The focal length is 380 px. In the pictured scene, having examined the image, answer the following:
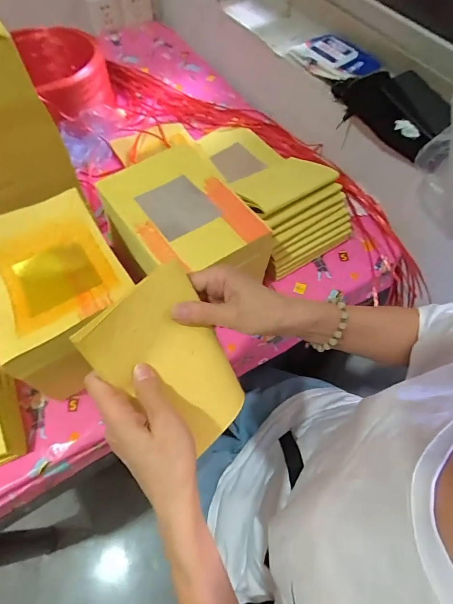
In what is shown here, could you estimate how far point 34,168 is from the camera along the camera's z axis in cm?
54.5

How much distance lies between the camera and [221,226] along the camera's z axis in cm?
51.2

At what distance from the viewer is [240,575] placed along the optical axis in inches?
20.96

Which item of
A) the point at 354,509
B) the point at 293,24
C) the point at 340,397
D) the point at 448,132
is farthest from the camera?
the point at 293,24

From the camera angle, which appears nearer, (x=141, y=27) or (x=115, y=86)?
(x=115, y=86)

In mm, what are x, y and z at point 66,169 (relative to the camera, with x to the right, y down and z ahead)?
(-243, -200, 571)

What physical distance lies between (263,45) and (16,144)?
0.583 m

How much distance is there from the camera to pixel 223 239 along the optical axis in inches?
19.67

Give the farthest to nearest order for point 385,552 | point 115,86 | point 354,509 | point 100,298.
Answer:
1. point 115,86
2. point 100,298
3. point 354,509
4. point 385,552

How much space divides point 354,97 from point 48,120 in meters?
0.469

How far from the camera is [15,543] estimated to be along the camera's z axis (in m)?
0.881

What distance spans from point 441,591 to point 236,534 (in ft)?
1.449

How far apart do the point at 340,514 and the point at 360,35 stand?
785 millimetres

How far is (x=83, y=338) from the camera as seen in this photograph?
0.948 ft

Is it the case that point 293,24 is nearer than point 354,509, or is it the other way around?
point 354,509

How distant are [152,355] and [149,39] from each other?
3.260 feet

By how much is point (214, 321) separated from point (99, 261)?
21.8 centimetres

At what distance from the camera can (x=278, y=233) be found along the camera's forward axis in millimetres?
581

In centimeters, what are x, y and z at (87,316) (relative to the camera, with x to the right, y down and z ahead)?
(-15.1, 1.5, 41.1)

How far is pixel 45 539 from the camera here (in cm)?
96.2

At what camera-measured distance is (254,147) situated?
77.8 centimetres

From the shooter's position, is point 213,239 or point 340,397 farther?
point 340,397

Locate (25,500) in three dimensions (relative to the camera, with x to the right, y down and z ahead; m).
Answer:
(-0.271, 0.267, 0.508)
